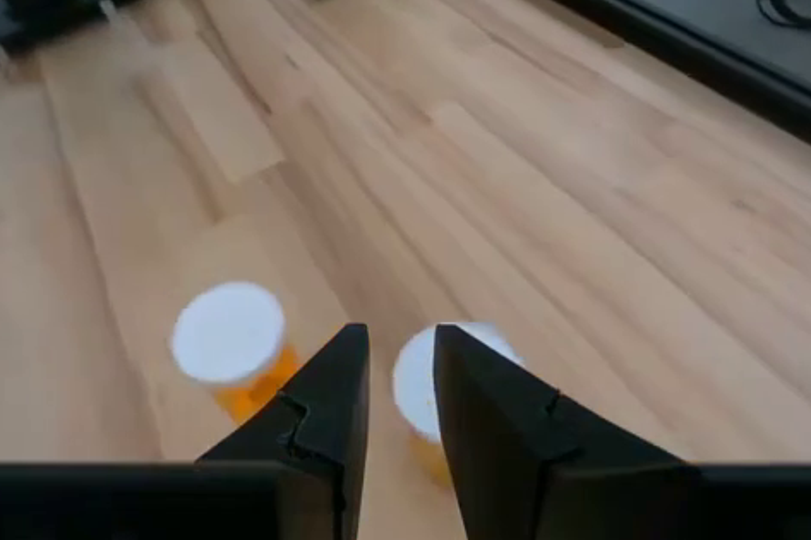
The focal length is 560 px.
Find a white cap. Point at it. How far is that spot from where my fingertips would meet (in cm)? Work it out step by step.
Where the fingertips would meet: at (405, 345), depth ≈ 10.9 cm
White cap: at (230, 324), depth ≈ 21.9 cm
Ahead = object depth − fingertip depth = 21.9 − 10.9 = 11.0 cm
Right of the fingertips ≈ -5.8 cm
Down from the fingertips ≈ 1.1 cm
Total distance = √(ahead² + right² + down²) = √(11.0² + (-5.8)² + 1.1²) = 12.5 cm
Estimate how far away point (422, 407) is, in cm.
18.7
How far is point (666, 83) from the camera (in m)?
0.380
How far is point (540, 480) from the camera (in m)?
0.063
